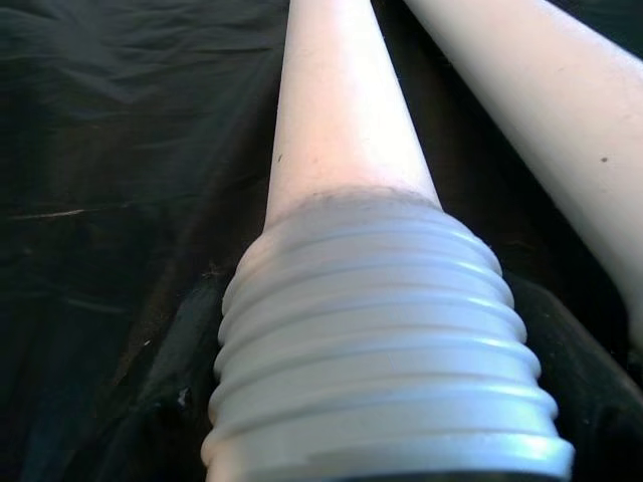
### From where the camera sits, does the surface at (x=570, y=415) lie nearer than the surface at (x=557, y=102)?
yes

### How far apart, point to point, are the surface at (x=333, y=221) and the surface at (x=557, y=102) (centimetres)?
9.6 cm

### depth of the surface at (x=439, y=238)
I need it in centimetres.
6.4 cm

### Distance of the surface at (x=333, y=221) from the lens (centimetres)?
6.6 cm

